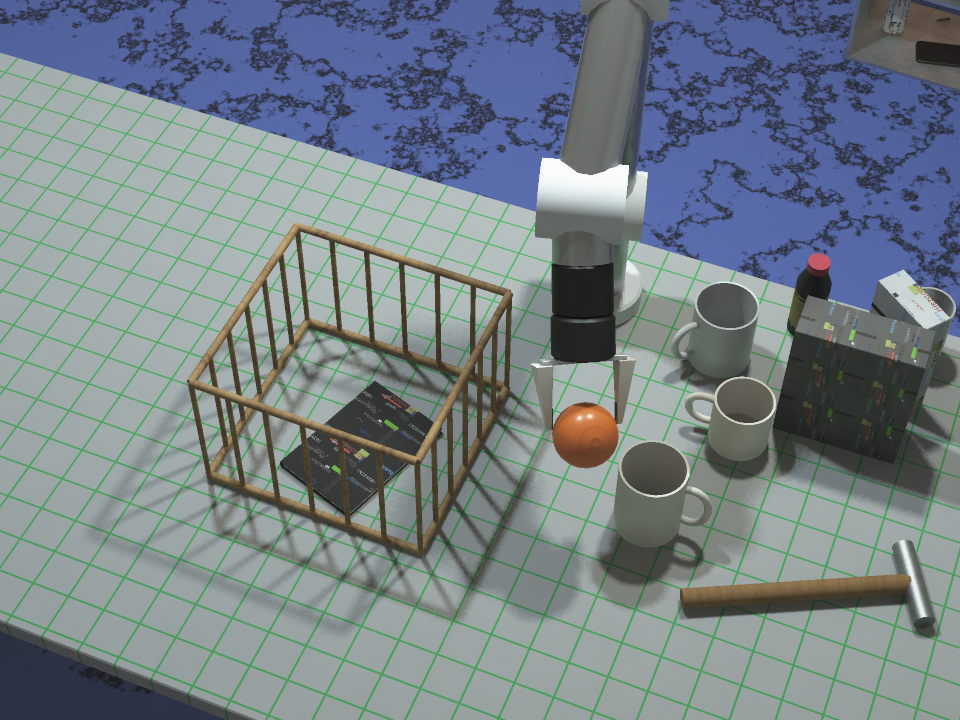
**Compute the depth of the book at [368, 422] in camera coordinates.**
From the look of it, the book at [368, 422] is 2.22 meters from the camera.

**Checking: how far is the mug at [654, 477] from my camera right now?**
The mug at [654, 477] lies at roughly 2.14 meters from the camera.

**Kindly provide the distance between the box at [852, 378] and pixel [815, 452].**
In the real scene, the box at [852, 378] and pixel [815, 452] are separated by 0.15 meters, point to point.

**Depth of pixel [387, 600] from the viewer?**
Along the camera's viewing axis, pixel [387, 600] is 2.06 meters out.

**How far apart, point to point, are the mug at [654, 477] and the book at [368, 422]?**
The Euclidean distance from the mug at [654, 477] to the book at [368, 422] measures 0.38 meters.

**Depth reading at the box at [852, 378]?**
In camera coordinates, the box at [852, 378] has a depth of 2.10 meters.

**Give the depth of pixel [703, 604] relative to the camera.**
In camera coordinates, pixel [703, 604] has a depth of 2.04 meters.

